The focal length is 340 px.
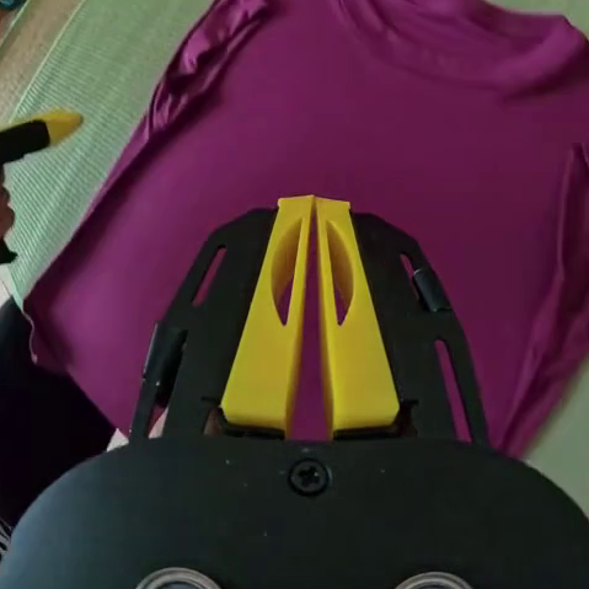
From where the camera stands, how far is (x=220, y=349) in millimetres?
75

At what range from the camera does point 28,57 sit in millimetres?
407

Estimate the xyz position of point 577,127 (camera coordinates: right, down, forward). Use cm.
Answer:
(22.5, -11.8, 19.1)

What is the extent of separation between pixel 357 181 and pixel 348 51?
0.122 meters

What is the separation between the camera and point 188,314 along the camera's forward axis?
0.266ft

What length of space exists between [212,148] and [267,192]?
0.074 metres

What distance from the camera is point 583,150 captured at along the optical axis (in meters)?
0.191

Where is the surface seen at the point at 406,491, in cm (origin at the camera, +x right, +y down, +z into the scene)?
(1.7, 3.2, 5.0)

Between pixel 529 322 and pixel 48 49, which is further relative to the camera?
pixel 48 49

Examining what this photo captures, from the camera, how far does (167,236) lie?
31.1 centimetres

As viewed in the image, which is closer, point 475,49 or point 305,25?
point 475,49

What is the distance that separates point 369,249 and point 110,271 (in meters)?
0.322

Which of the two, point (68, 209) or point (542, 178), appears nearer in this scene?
point (542, 178)

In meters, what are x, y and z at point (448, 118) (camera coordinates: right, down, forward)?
(0.121, -0.132, 0.226)

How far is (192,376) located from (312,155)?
23.5cm

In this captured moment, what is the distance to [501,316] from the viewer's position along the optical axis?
22.8cm

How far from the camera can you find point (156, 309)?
0.318m

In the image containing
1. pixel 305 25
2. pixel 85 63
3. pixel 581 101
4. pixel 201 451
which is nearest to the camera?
pixel 201 451

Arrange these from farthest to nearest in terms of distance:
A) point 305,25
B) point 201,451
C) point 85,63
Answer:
point 85,63, point 305,25, point 201,451

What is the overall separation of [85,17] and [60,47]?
6.2 cm

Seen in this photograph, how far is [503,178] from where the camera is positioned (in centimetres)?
21.8

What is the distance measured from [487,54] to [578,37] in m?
0.082

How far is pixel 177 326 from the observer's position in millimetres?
79
